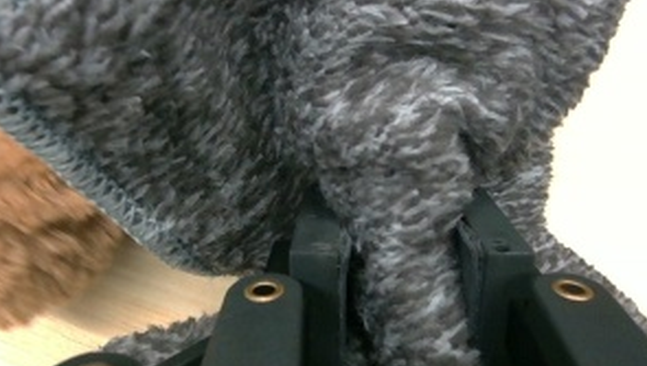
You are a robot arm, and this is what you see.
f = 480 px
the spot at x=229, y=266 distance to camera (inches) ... 3.9
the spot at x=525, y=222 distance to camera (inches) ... 3.7
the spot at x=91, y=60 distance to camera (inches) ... 2.7
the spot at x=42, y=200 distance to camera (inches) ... 5.8
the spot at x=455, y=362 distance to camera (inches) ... 3.0
